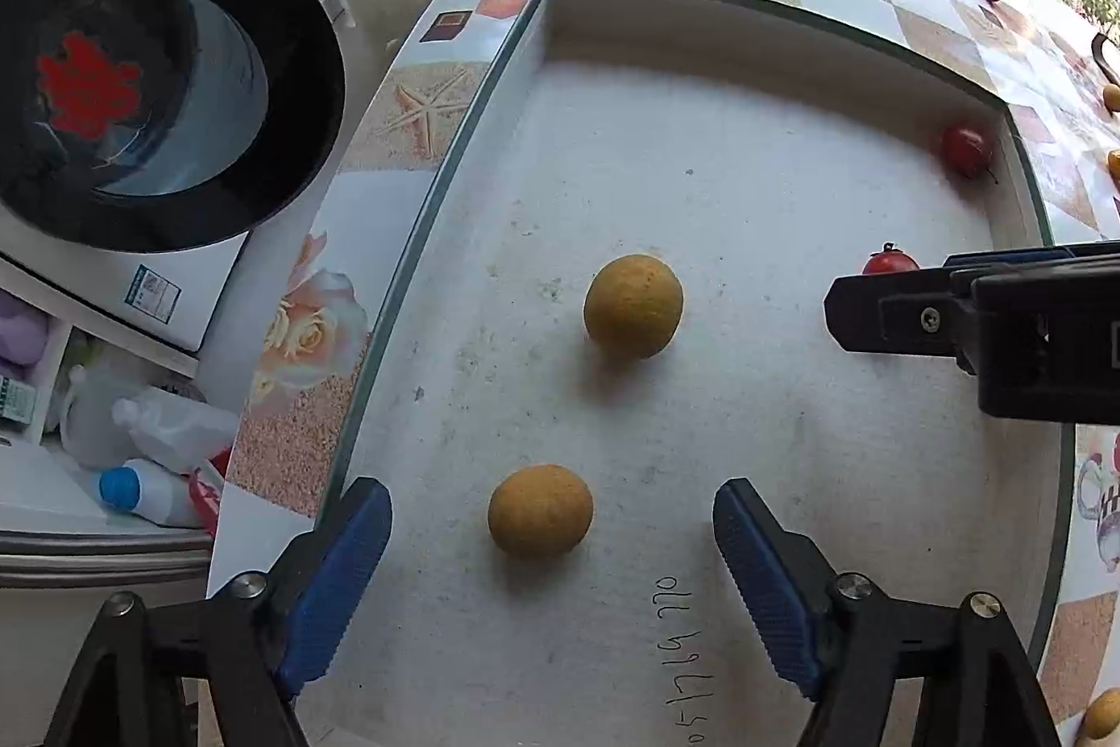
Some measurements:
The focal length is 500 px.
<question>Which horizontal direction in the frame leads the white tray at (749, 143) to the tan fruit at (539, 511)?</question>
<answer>left</answer>
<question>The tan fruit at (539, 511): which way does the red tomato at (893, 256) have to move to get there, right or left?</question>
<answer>left</answer>
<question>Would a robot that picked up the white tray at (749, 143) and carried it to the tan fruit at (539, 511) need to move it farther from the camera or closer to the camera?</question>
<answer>closer</answer>
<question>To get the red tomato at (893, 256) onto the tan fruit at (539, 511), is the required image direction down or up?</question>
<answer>down</answer>
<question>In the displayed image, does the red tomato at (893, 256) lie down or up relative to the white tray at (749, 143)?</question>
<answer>down</answer>
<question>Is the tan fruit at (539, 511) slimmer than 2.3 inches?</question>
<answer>Yes.</answer>
